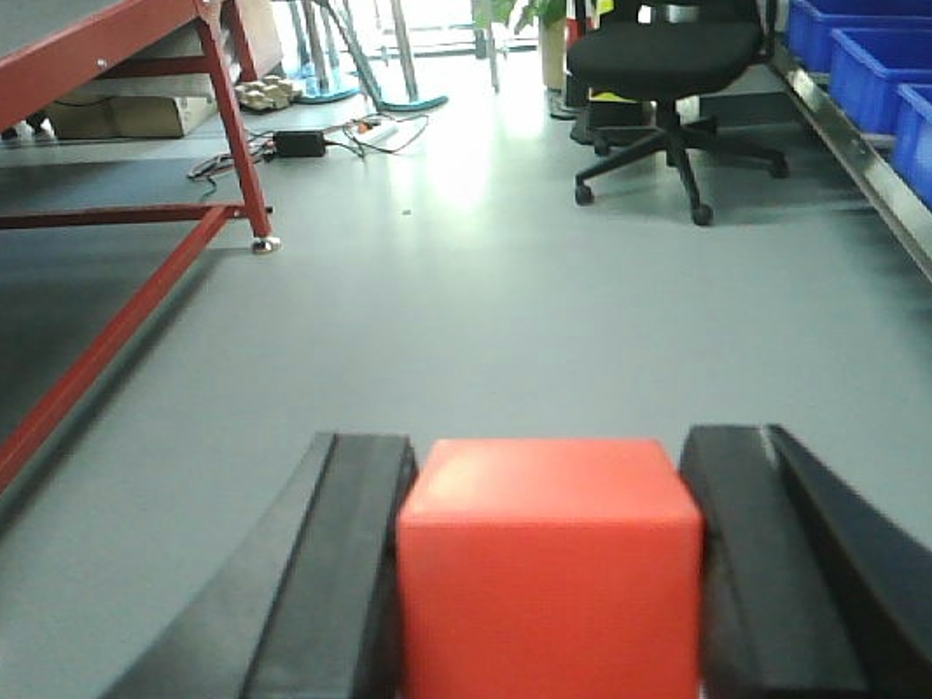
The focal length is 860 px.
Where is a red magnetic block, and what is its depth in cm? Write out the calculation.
Location: (551, 551)
Edges: (399, 568), (698, 568)
Apparent size = 698 − 399 = 299 px
True size ≈ 3.1 cm
Distance = focal length × true size ÷ apparent size = 860 × 3.1 ÷ 299 = 8.9 cm
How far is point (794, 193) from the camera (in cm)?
248.6
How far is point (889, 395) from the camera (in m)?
1.671
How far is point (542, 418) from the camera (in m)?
1.701
